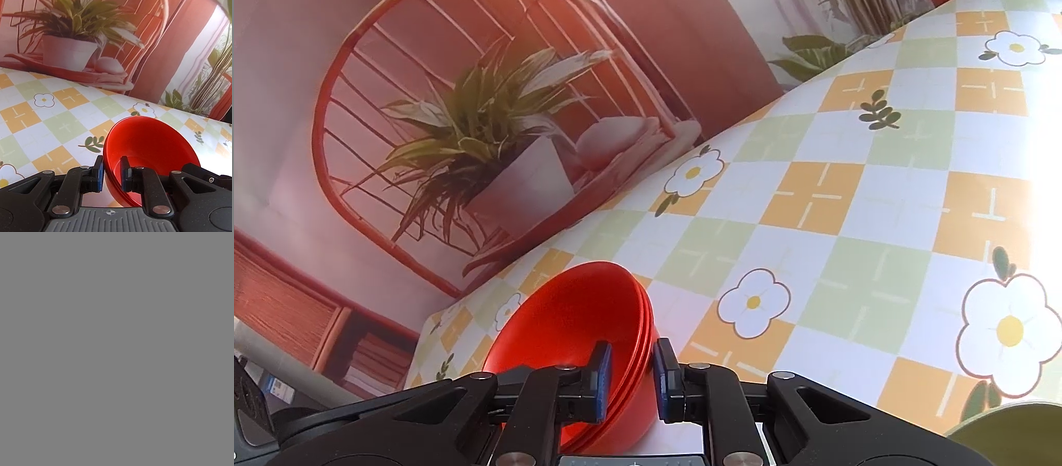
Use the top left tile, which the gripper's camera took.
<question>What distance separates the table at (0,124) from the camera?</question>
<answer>It's 0.23m away.</answer>
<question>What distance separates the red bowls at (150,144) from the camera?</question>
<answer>It's 0.21m away.</answer>
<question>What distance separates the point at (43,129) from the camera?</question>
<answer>It's 0.26m away.</answer>
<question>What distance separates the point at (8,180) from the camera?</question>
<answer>It's 0.18m away.</answer>
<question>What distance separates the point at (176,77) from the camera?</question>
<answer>It's 0.53m away.</answer>
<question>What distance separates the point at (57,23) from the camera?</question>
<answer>It's 0.33m away.</answer>
